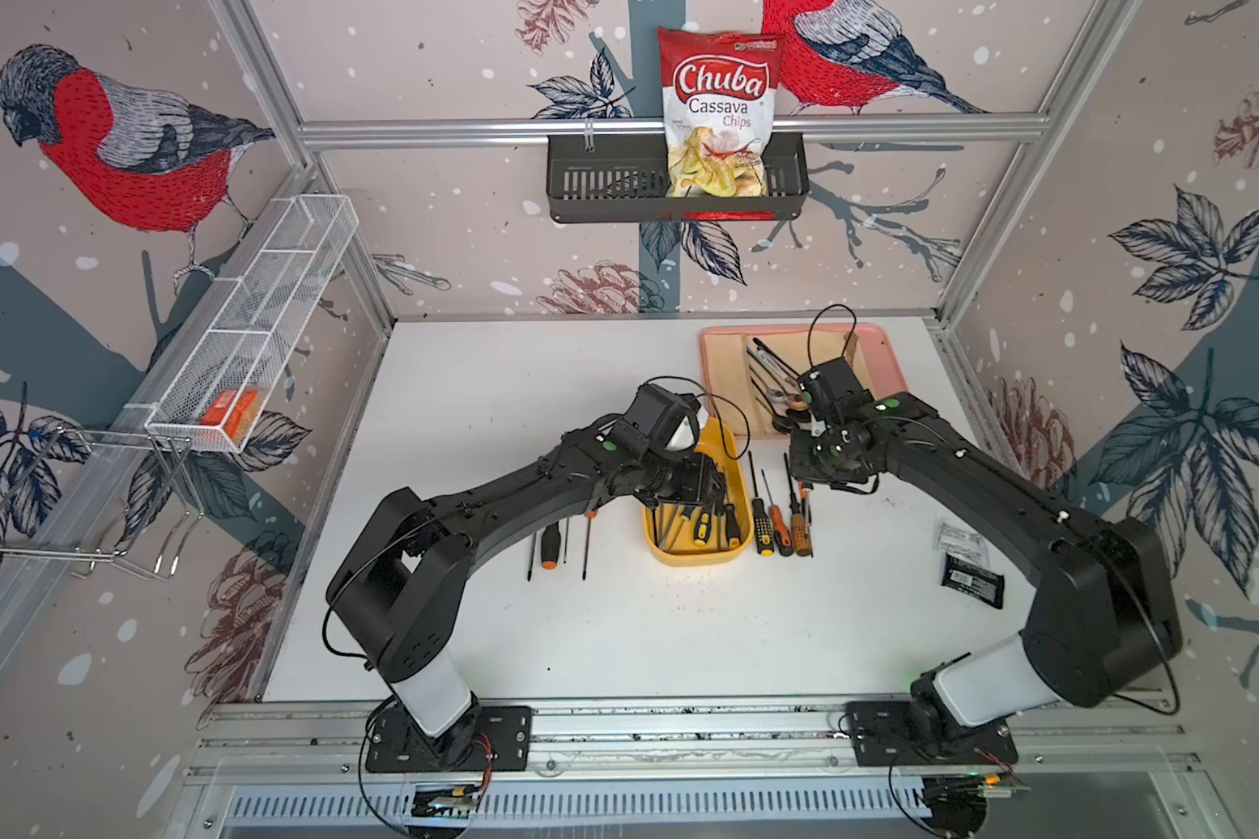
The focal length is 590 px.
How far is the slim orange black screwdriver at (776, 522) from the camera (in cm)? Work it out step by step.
Actual size ≈ 11.7 cm
Endpoints: (765, 487), (788, 556)
Size in pixels = √((788 - 765)² + (556 - 487)²) = 73 px
Depth = focal length × actual size / size in pixels = 590 × 11.7 / 73 = 94.6 cm
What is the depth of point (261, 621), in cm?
87.1
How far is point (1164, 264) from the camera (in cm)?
76.2
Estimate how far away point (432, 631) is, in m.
0.46
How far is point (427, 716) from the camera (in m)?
0.59
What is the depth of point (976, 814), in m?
0.71
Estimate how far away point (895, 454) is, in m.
0.59
